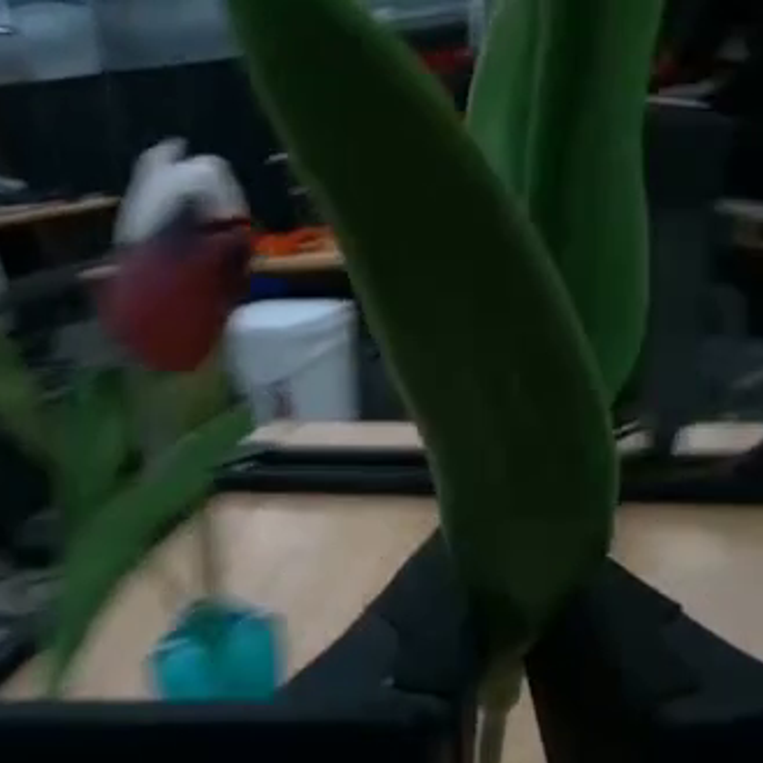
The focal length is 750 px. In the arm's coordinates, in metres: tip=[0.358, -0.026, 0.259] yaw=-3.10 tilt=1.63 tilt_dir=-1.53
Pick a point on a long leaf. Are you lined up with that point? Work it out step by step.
Long leaf: pixel (474, 325)
Going straight down, the gripper lands at: (510, 554)
Error right in the picture ≈ -0.004 m
Error up in the picture ≈ -0.021 m (as if seen from straight overhead; perspective puts the point's pixel above the landing spot)
Picture right, in the arm's axes = (cos(yaw), sin(yaw)) = (cos(-3.10), sin(-3.10)) = (-0.999, -0.042)
Picture up, in the arm's axes = (-sin(yaw), cos(yaw)) = (0.042, -0.999)
Move = error right × picture right + error up × picture up = -0.004 × (-0.999, -0.042) + (-0.021) × (0.042, -0.999) = (0.003, 0.021) m
Goal = tip + move = (0.358, -0.026) + (0.003, 0.021) = (0.361, -0.005) m
Distance to move = √(0.003² + 0.021²) = 0.021 m
Lined up (within 0.02 m)? 0.021 ≥ 0.02, so no
